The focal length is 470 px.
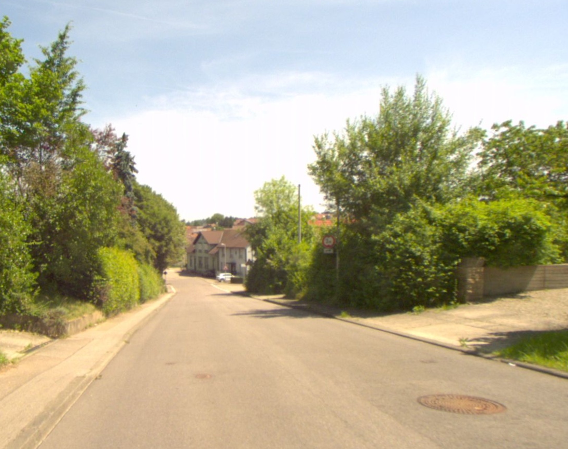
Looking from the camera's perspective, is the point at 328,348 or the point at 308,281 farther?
the point at 308,281

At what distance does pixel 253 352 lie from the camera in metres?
9.98

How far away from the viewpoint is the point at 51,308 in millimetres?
12124

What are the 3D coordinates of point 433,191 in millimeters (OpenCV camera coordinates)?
(5133, -1084, 19328)

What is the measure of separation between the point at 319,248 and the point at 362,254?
21.7 ft

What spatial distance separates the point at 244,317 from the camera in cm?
1795

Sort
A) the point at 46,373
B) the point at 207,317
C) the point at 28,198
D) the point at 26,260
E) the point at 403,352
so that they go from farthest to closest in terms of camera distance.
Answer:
1. the point at 207,317
2. the point at 28,198
3. the point at 26,260
4. the point at 403,352
5. the point at 46,373

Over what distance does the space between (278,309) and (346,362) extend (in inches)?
536

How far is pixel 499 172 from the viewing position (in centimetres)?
2152

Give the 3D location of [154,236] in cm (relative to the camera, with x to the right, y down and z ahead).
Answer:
(-1594, 141, 5563)

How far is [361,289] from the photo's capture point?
19.3 meters

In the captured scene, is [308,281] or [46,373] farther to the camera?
[308,281]

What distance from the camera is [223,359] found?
9.12 m

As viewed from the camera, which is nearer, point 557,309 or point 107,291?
point 557,309

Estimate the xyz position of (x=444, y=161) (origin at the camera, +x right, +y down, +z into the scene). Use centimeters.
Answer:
(563, -222, 2009)

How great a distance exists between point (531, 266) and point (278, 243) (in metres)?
24.8

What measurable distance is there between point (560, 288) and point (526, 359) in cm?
887

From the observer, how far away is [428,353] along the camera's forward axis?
9.74 m

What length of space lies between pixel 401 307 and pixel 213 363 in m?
8.66

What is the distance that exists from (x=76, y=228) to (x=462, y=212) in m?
11.5

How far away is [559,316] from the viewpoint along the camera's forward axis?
41.6 feet

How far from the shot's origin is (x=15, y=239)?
1090cm

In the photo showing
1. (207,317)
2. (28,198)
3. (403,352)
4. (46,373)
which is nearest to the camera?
(46,373)
